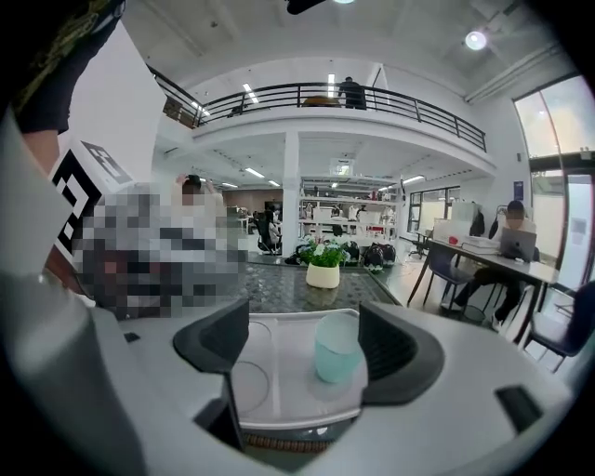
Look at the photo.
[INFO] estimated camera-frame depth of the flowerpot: 0.47 m
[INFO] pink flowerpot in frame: no
